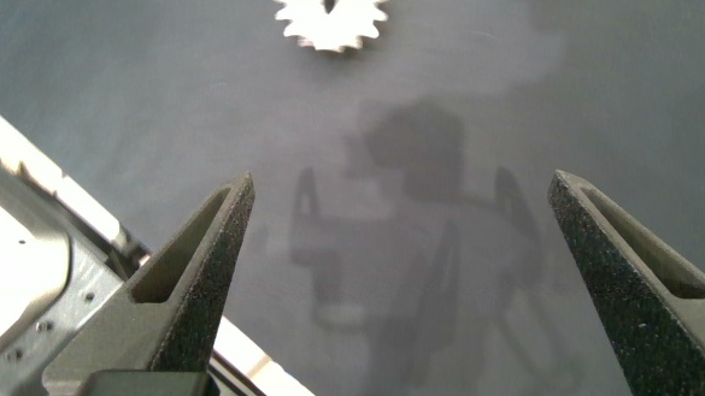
How far into the scene is point (600, 143), counting from the camera?
=> 7.3 inches
camera to point (64, 166) distance pls
=> 9.3 inches
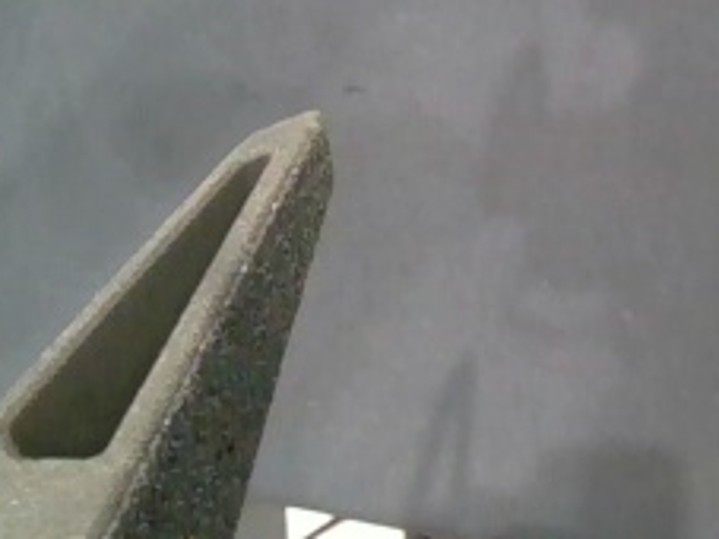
How far into the scene is point (118, 404), counting from the camera?
=> 3.8 inches
camera to point (254, 299) distance pls
=> 4.3 inches
